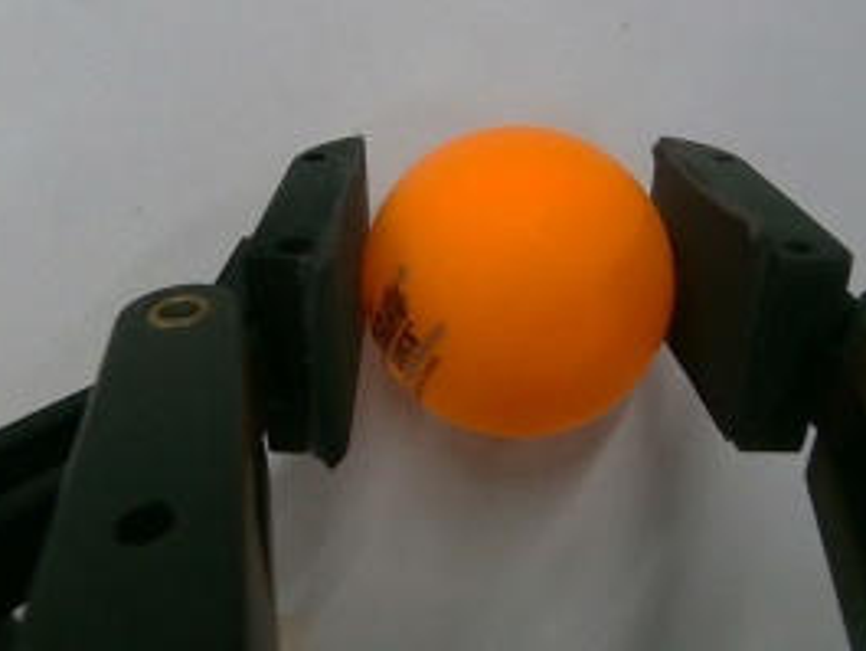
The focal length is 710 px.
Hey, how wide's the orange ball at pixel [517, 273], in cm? 3.8 cm
